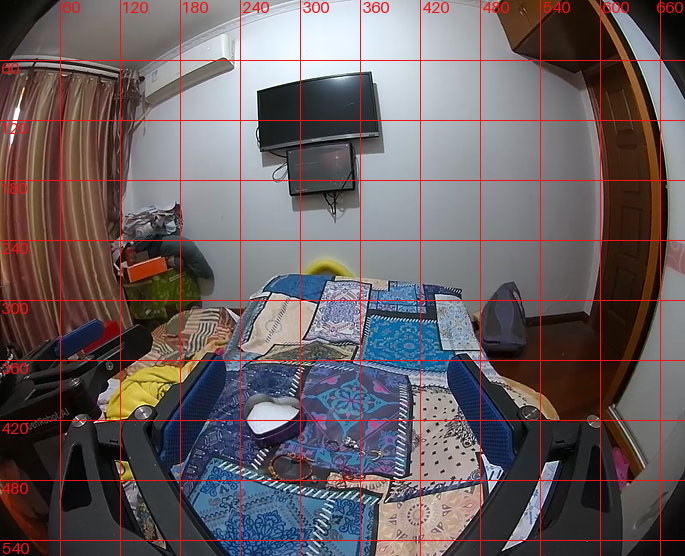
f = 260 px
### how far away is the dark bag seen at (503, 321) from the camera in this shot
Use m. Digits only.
1.3

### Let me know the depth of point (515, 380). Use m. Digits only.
1.1

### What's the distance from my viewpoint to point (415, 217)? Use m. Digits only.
1.5

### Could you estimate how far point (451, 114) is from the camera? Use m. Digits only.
1.2

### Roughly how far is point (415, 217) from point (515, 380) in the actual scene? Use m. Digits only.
1.1

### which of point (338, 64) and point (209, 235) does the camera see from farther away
point (209, 235)

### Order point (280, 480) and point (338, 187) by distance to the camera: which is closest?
point (280, 480)

